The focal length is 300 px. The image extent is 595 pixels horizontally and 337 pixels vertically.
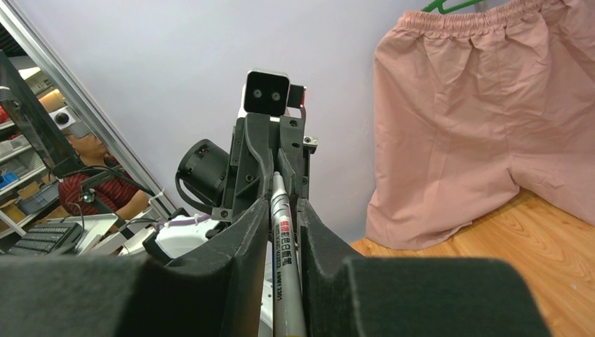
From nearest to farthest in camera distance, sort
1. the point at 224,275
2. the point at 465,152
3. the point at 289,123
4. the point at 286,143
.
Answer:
the point at 224,275 < the point at 286,143 < the point at 289,123 < the point at 465,152

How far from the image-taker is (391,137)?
2.105 feet

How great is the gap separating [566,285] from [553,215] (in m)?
0.155

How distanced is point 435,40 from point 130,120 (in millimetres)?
632

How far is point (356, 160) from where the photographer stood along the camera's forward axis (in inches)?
28.38

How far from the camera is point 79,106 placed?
0.622m

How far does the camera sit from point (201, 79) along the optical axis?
622 mm

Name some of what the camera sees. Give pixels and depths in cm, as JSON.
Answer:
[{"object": "marker", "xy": [284, 238], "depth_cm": 11.8}]

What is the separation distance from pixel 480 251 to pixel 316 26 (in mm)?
542

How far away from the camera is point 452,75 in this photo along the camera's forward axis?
0.554m

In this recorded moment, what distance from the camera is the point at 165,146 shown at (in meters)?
0.677

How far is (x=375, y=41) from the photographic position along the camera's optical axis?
0.610 metres

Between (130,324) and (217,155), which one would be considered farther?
(217,155)

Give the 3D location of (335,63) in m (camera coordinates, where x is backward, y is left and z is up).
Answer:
(-0.623, -0.085, 0.214)

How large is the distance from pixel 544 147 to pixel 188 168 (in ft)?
2.137

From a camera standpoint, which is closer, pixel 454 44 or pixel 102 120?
pixel 454 44

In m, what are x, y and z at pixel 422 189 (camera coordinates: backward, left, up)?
(-0.685, -0.292, -0.053)

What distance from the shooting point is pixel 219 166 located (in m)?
0.323
